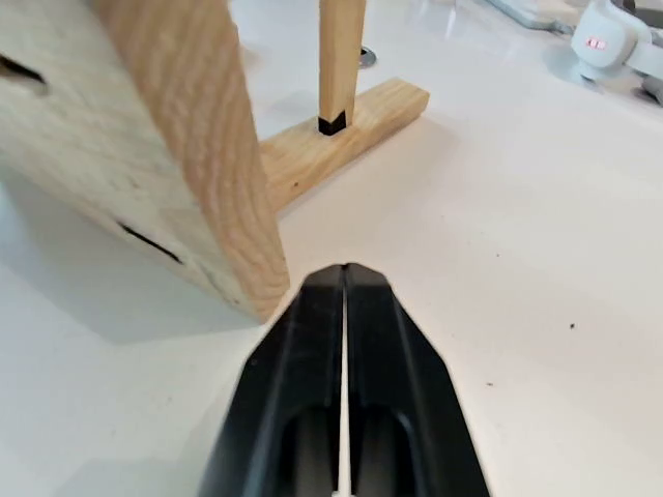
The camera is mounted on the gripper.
Q1. What distance separates the crossbar at (x=373, y=117) from the camera?
A. 15.5 cm
B. 22.4 cm
A1. B. 22.4 cm

Q2. What distance separates the point at (x=640, y=69) from the camera?
A. 31.8 cm
B. 20.3 cm
C. 13.0 cm
A2. A. 31.8 cm

Q3. What distance separates the point at (x=501, y=371) from the camera?
A. 14.1 cm
B. 8.3 cm
A3. A. 14.1 cm

Q4. What distance separates the point at (x=244, y=311) from the camera?
A. 33.5 cm
B. 50.9 cm
C. 22.1 cm
D. 14.5 cm
A4. D. 14.5 cm

Q5. What distance separates the point at (x=177, y=429) from the camera?
A. 11.9 cm
B. 5.8 cm
C. 24.3 cm
D. 2.8 cm
A5. A. 11.9 cm

Q6. What distance separates the point at (x=150, y=396) from the camera?
A. 19.8 cm
B. 12.5 cm
A6. B. 12.5 cm

Q7. Is the point at (x=161, y=384) or the point at (x=535, y=38) the nearer one?
A. the point at (x=161, y=384)
B. the point at (x=535, y=38)
A7. A. the point at (x=161, y=384)

